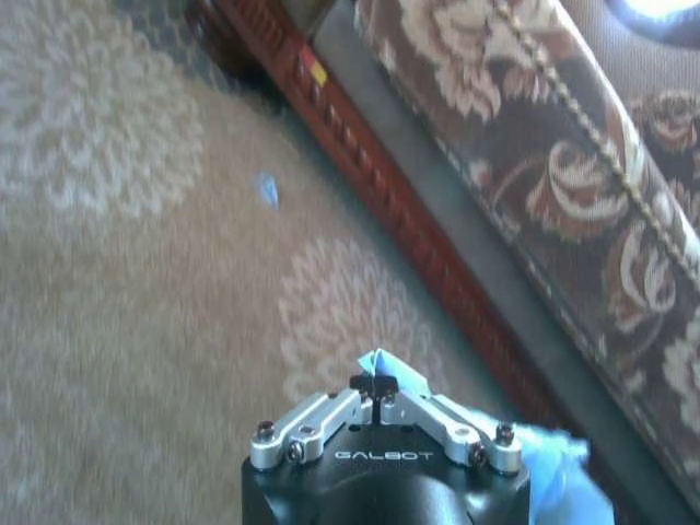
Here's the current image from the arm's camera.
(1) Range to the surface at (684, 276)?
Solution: Approximately 55.5 cm.
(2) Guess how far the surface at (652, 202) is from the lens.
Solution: Approximately 53.7 cm.
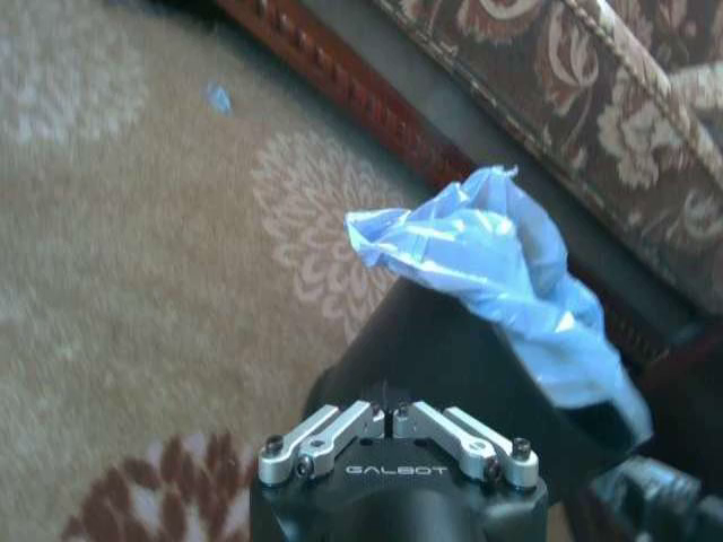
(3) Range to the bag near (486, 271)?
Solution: Approximately 26.1 cm.
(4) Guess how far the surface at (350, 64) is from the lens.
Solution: Approximately 71.9 cm.
